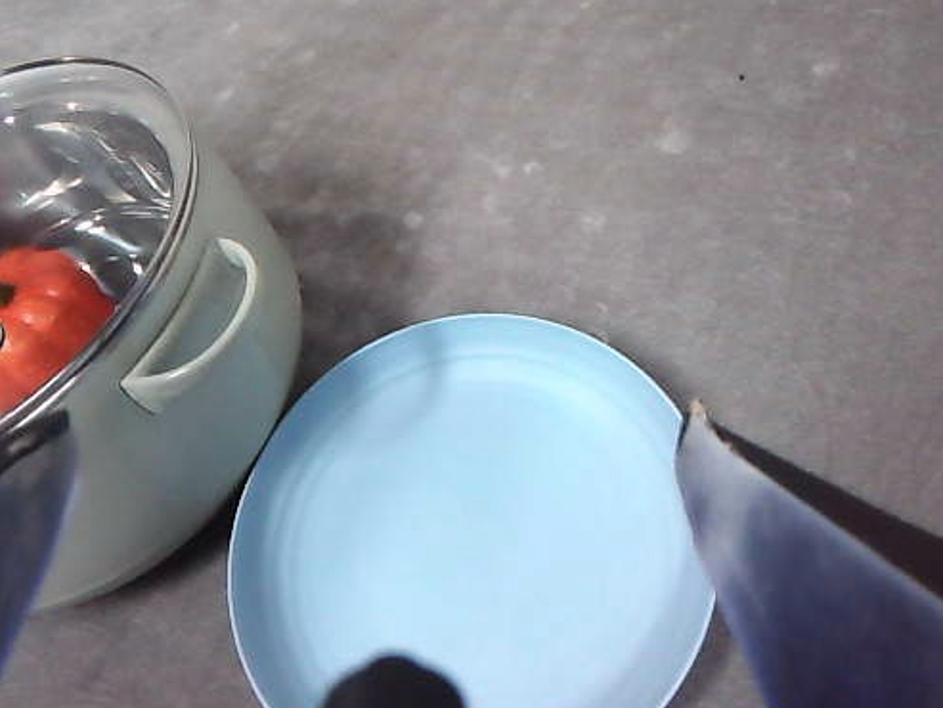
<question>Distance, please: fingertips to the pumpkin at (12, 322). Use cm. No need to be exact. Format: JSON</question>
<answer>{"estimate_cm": 30}</answer>
